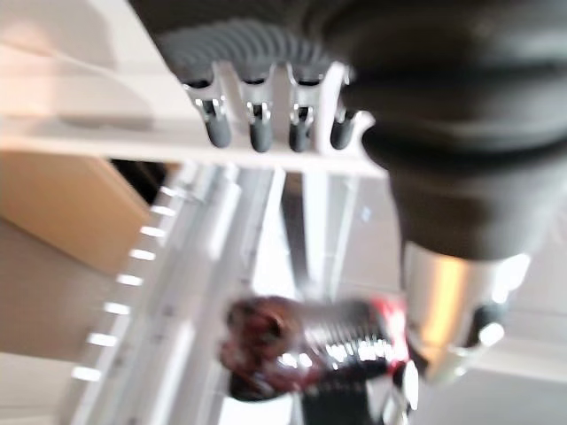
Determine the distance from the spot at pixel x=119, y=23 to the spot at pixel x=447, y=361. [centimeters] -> 26.7 cm.
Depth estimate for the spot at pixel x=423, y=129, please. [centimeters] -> 6.2 cm.
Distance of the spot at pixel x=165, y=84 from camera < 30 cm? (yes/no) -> Yes.
